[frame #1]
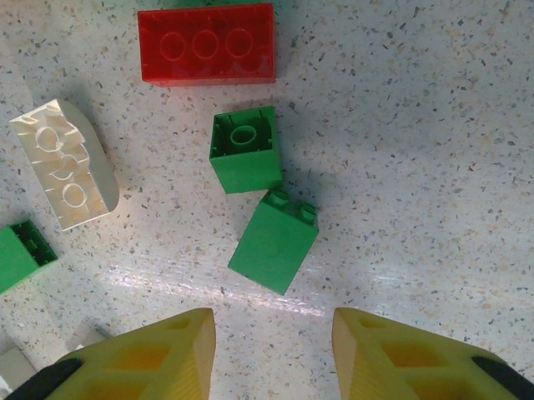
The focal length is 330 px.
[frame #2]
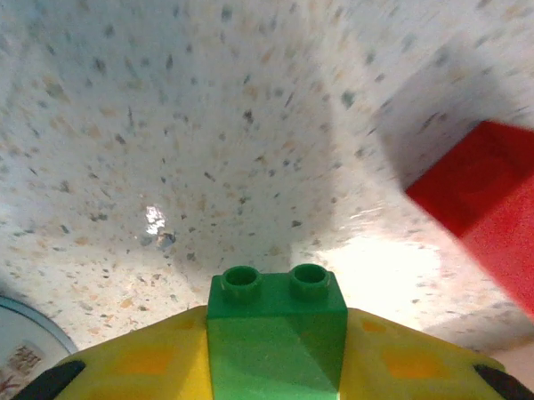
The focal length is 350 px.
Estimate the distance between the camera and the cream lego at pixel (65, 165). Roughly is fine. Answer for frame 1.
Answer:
It's about 7 inches away.
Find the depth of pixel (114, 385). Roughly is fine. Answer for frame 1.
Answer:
Pixel (114, 385) sits about 2 inches away.
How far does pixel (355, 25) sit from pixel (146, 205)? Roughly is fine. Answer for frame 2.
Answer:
It comes to 3 inches.
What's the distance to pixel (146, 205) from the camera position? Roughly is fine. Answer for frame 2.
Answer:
Close to 4 inches.
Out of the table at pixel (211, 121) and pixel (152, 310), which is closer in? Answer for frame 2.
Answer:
The table at pixel (211, 121) is nearer.
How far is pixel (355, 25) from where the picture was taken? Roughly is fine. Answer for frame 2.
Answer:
4 inches or so.
